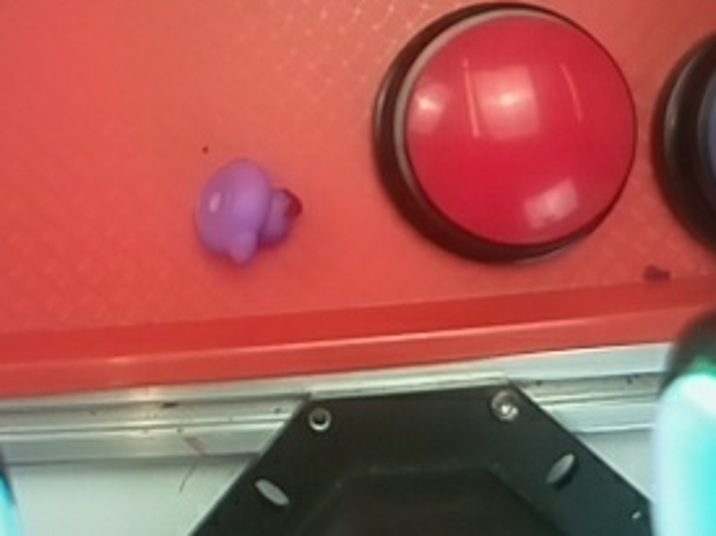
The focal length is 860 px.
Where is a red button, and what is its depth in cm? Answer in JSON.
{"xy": [509, 131], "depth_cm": 26.4}
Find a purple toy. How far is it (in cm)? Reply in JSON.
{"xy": [240, 209], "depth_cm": 26.7}
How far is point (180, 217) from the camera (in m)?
0.290
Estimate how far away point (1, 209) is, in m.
0.288
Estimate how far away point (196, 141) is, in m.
0.292
